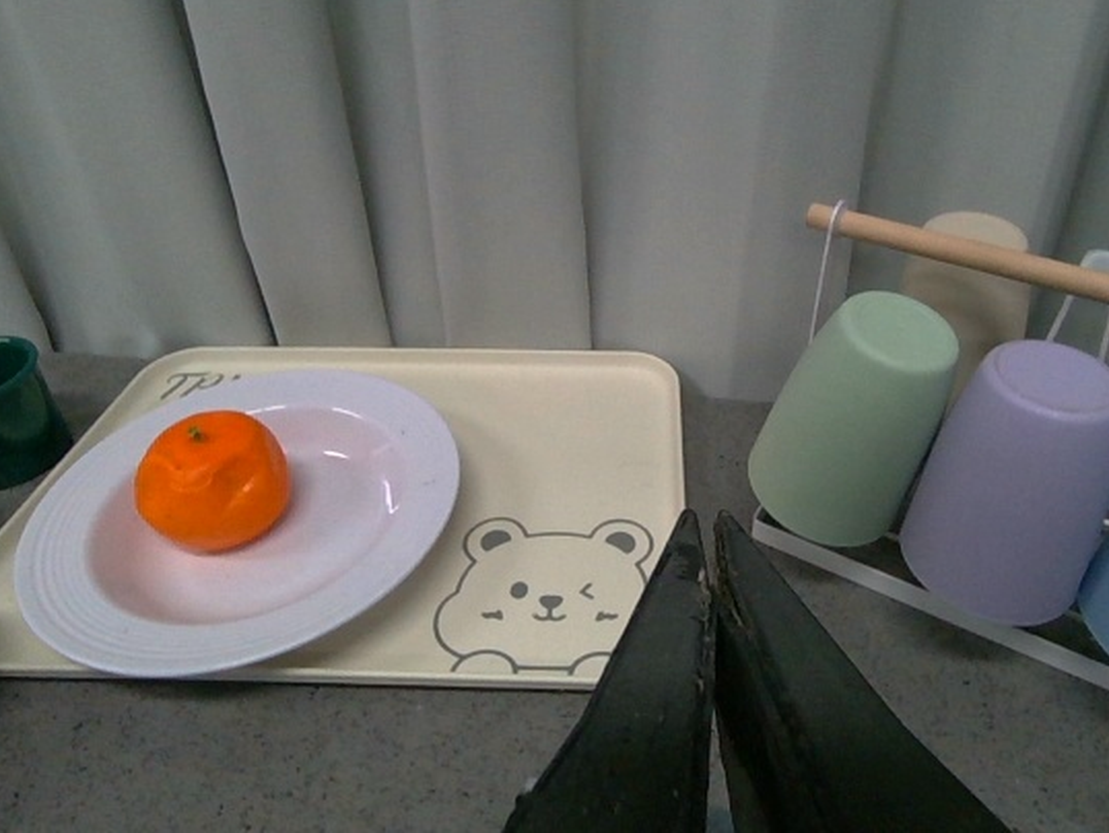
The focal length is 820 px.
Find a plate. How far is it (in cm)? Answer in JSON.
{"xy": [114, 596], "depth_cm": 39.5}
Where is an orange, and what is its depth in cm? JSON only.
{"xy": [211, 477], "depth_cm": 42.0}
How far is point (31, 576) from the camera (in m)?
0.398
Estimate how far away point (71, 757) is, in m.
0.355
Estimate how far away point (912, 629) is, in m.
0.409
